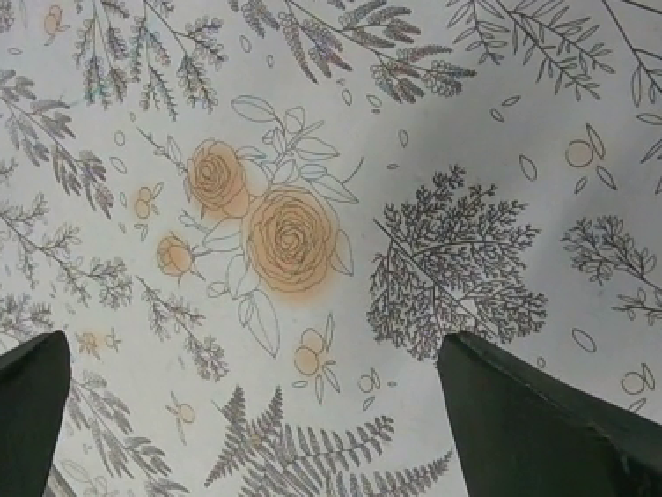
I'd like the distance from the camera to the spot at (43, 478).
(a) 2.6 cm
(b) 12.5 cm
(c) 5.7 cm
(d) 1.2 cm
(b) 12.5 cm
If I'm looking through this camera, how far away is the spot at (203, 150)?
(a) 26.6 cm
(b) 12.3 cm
(a) 26.6 cm
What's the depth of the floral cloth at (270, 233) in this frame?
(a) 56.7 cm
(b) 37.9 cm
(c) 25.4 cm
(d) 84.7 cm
(c) 25.4 cm
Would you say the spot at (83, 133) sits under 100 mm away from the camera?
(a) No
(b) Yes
(a) No
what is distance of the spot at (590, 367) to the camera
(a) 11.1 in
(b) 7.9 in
(b) 7.9 in
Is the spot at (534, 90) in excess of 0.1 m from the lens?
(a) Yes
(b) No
(a) Yes
